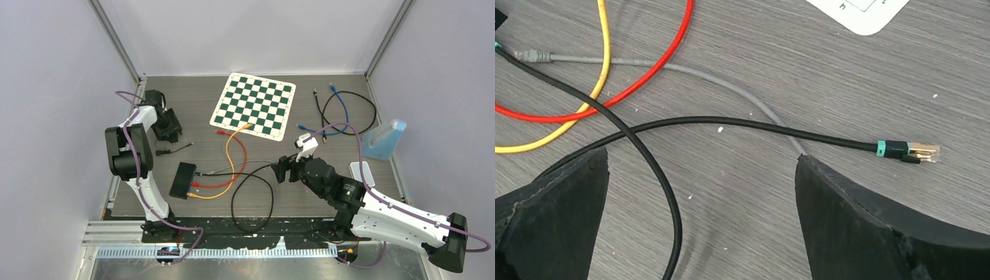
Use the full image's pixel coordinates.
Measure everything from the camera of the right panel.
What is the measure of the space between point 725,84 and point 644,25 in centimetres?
10.9

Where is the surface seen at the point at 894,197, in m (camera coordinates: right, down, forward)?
(0.113, 0.043, 0.301)

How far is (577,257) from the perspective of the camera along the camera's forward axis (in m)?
0.11

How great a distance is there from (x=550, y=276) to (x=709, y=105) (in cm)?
25.2

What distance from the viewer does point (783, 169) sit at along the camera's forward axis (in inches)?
12.41

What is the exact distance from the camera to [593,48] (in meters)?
0.37

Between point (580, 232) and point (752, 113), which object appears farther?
point (752, 113)

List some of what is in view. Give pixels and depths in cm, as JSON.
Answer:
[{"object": "counter", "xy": [947, 64], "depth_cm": 32.3}]

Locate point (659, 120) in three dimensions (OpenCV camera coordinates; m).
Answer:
(-0.071, -0.016, 0.324)

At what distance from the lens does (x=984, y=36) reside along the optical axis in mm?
325

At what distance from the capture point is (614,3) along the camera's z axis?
37.8cm

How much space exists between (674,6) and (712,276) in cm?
25.1

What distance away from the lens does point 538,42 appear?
1.236ft

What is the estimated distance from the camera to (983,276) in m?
0.05

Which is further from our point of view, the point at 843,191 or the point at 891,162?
the point at 891,162

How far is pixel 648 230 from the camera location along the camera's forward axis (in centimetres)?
31.4

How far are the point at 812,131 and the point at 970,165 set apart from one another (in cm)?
11.6

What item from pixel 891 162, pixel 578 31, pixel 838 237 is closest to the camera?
pixel 838 237
